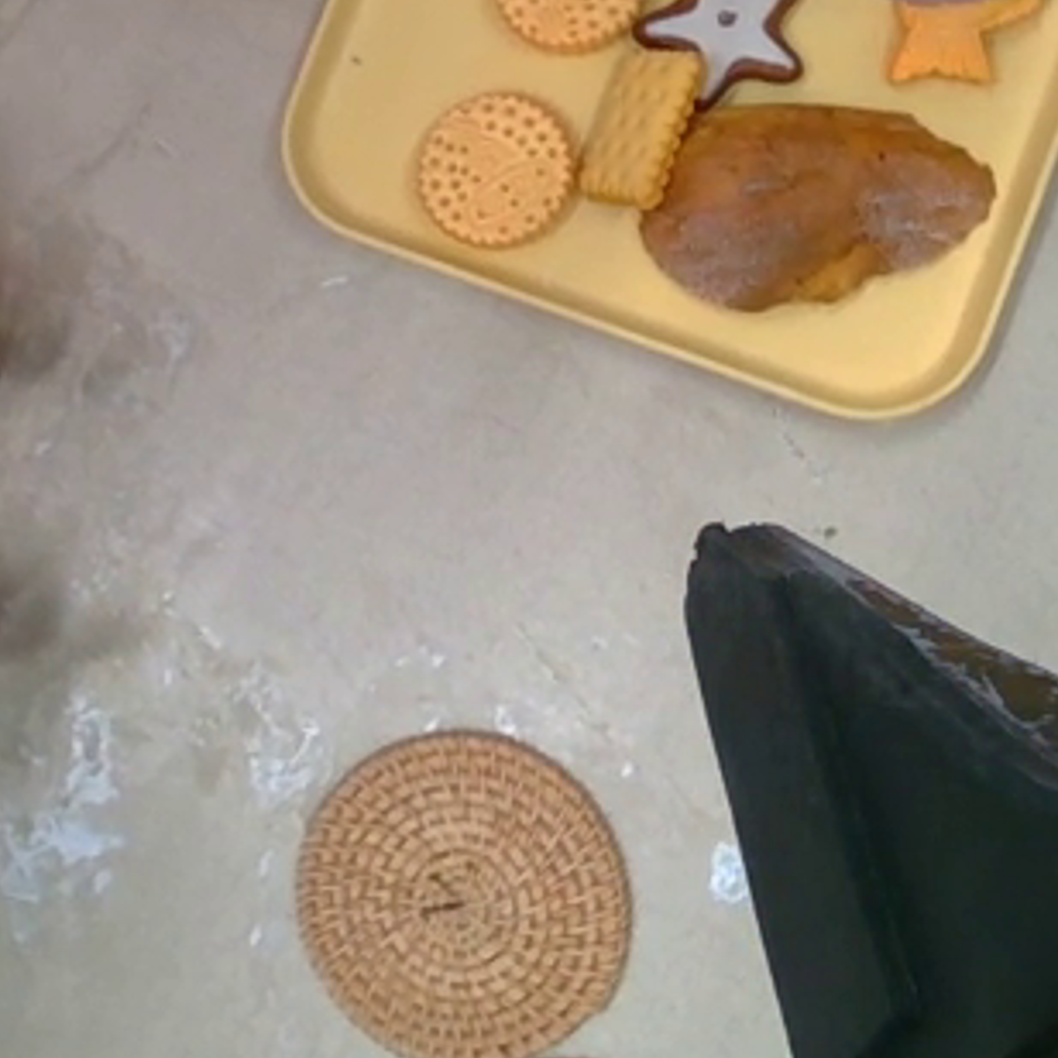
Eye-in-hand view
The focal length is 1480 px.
Prompt: If the orange star pastry were picked up and set down at the croissant, which way would it have moved across the image: left or right?
Response: left

Prompt: Is the gripper opening of 36 millimeters too narrow to fit around the croissant? Reply YES or NO.
Response: YES

Prompt: The orange star pastry is the goal: which vertical direction on screen gets the croissant there?
Response: up

